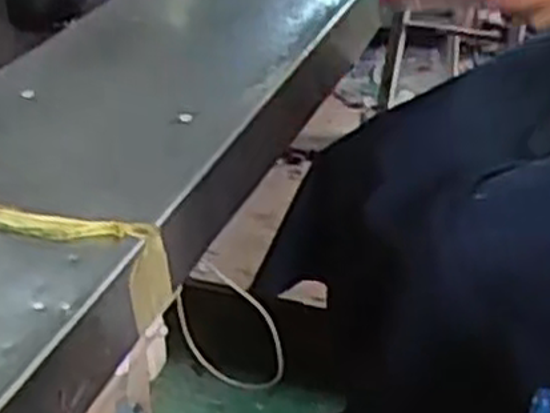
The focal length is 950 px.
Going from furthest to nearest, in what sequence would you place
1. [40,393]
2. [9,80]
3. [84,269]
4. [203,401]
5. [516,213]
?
[203,401], [516,213], [9,80], [84,269], [40,393]

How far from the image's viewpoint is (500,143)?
1083 mm

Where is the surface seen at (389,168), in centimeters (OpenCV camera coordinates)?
(12.7, -4.2, 107.0)

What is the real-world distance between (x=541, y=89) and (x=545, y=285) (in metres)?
0.237

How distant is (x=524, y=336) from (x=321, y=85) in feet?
1.086

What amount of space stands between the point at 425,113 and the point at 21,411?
717mm

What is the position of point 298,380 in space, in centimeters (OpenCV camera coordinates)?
(3.6, 26.6, 147.3)

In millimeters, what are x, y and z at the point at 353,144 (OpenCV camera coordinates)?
(85, -67, 1040)

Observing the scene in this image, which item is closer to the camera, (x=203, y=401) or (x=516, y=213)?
(x=516, y=213)

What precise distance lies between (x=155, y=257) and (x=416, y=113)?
57.6 cm

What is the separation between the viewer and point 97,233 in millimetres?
535

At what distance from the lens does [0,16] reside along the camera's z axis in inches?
36.58

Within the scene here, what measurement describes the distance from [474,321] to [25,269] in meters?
0.547

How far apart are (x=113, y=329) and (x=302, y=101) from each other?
1.176 feet

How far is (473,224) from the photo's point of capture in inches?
34.71

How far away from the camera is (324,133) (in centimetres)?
197.1

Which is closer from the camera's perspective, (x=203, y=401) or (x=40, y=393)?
(x=40, y=393)

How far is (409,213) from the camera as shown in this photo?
88.7 centimetres

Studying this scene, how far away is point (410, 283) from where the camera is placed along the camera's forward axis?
916 millimetres

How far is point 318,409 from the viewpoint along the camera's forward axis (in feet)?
4.628

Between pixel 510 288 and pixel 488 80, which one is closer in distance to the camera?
pixel 510 288

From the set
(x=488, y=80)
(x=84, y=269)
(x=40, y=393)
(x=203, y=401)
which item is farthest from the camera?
(x=203, y=401)

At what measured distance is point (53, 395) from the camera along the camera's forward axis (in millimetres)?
452
